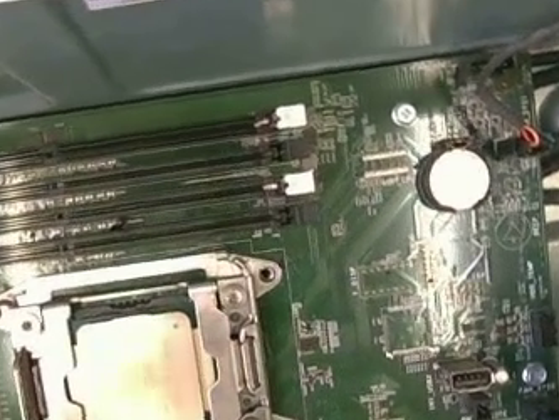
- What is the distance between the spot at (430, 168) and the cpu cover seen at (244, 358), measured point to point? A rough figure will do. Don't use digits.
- Nine centimetres
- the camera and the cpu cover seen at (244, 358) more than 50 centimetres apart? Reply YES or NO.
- NO
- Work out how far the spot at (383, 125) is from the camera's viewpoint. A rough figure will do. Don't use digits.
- Twenty-three centimetres
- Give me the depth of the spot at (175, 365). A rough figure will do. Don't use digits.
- Twenty-two centimetres
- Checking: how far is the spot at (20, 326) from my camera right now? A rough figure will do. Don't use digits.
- Twenty-one centimetres
